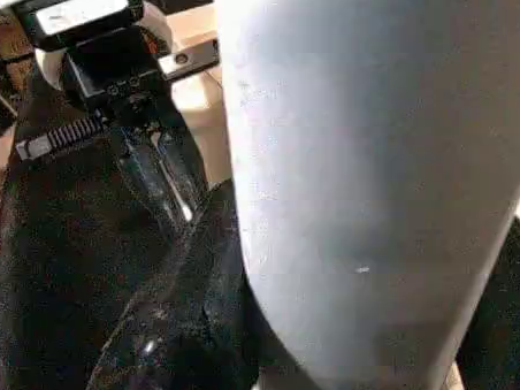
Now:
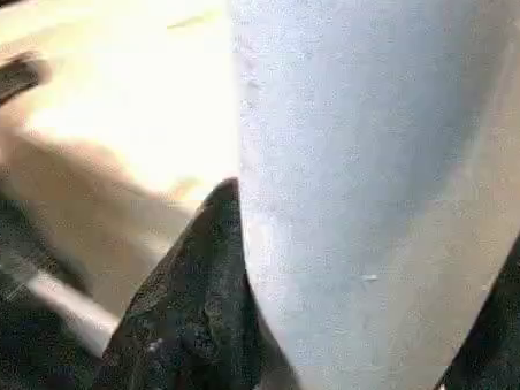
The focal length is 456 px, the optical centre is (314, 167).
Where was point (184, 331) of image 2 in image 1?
on the gripper
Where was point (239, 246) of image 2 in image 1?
on the gripper
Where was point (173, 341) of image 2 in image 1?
on the gripper
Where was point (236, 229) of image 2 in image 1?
on the gripper
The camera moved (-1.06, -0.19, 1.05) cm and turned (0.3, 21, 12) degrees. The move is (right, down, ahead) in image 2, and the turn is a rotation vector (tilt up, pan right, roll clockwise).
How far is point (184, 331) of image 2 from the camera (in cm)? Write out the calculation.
In image 1: it moves with the camera, so can't triangulate
Depth by eye ≈ 6.4 cm
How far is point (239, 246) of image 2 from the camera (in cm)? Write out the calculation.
In image 1: it moves with the camera, so can't triangulate
Depth by eye ≈ 8.0 cm
